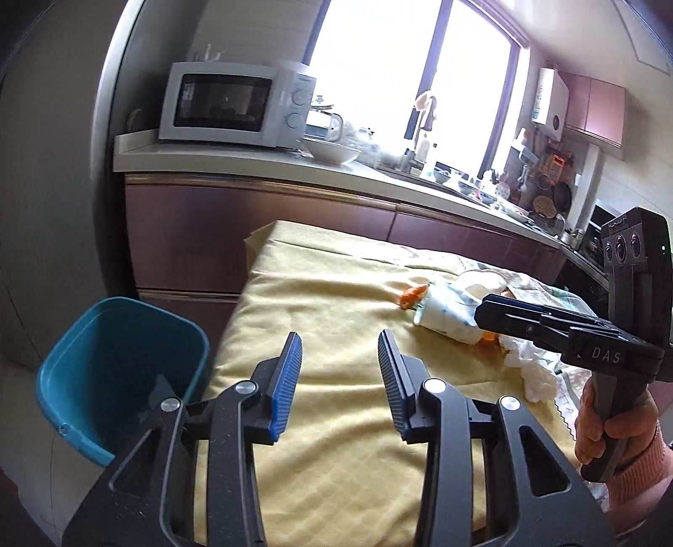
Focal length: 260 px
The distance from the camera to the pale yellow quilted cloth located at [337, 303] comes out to 286 mm.
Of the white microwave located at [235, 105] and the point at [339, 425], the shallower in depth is the point at [339, 425].
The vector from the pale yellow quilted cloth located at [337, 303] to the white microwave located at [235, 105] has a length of 656 mm.
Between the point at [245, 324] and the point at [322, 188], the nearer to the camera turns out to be the point at [245, 324].
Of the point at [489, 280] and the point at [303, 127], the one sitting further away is the point at [303, 127].
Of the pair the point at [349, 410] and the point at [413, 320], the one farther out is the point at [413, 320].
